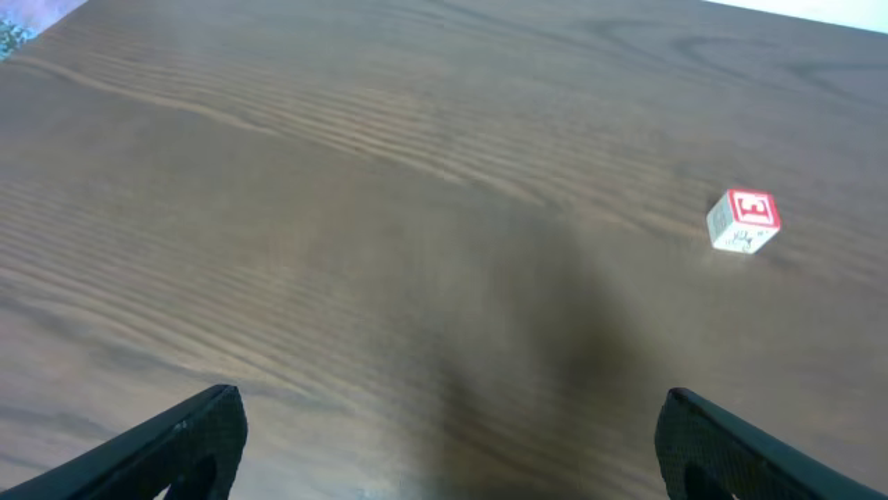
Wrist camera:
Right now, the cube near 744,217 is 287 millimeters from the gripper tips.
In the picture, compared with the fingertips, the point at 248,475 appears lower.
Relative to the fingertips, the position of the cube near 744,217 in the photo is higher.
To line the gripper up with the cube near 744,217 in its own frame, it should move 197 millimeters right and 38 millimeters down.
